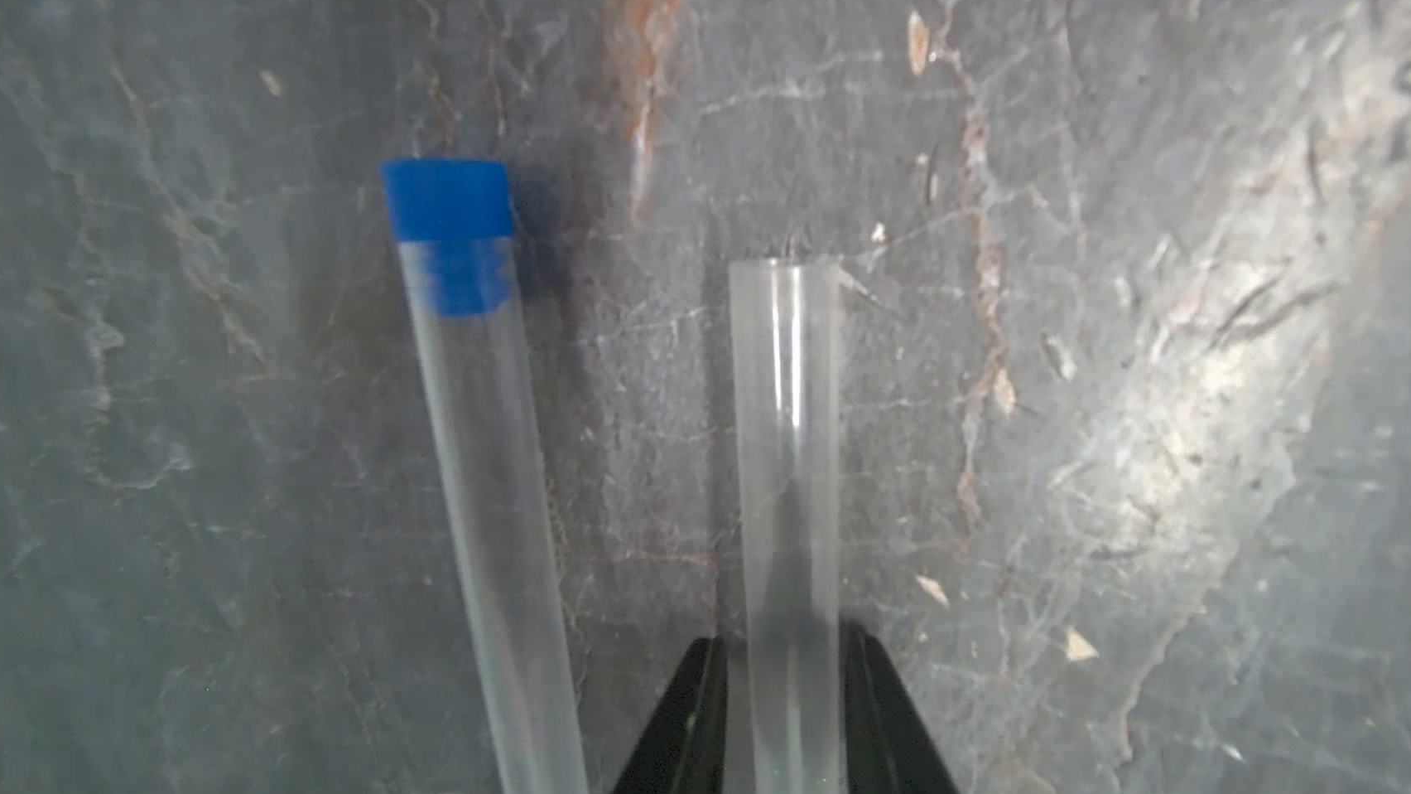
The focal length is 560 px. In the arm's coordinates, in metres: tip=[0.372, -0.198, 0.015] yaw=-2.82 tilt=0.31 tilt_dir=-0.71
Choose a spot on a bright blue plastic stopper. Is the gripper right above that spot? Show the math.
Bright blue plastic stopper: pixel (455, 219)
Spot straight below the gripper: (784, 664)
Offset right in the picture: about -0.045 m
Offset up in the picture: about 0.071 m
Picture right, in the arm's axes = (cos(yaw), sin(yaw)) = (cos(-2.82), sin(-2.82)) = (-0.949, -0.316)
Picture up, in the arm's axes = (-sin(yaw), cos(yaw)) = (0.316, -0.949)
Move = offset right * picture right + offset up * picture up = -0.045 * (-0.949, -0.316) + 0.071 * (0.316, -0.949) = (0.065, -0.053) m
Goal = tip + move = (0.372, -0.198) + (0.065, -0.053) = (0.437, -0.251) m
Distance to move = sqrt(0.065^2 + (-0.053)^2) = 0.084 m
Lined up (within 0.02 m)? 0.084 >= 0.02, so no
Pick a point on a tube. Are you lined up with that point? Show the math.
Tube: pixel (477, 357)
Spot straight below the gripper: (784, 664)
Offset right in the picture: about -0.050 m
Offset up in the picture: about 0.050 m
Picture right, in the arm's axes = (cos(yaw), sin(yaw)) = (cos(-2.82), sin(-2.82)) = (-0.949, -0.316)
Picture up, in the arm's axes = (-sin(yaw), cos(yaw)) = (0.316, -0.949)
Move = offset right * picture right + offset up * picture up = -0.050 * (-0.949, -0.316) + 0.050 * (0.316, -0.949) = (0.063, -0.032) m
Goal = tip + move = (0.372, -0.198) + (0.063, -0.032) = (0.435, -0.230) m
Distance to move = sqrt(0.063^2 + (-0.032)^2) = 0.071 m
Lined up (within 0.02 m)? 0.071 >= 0.02, so no
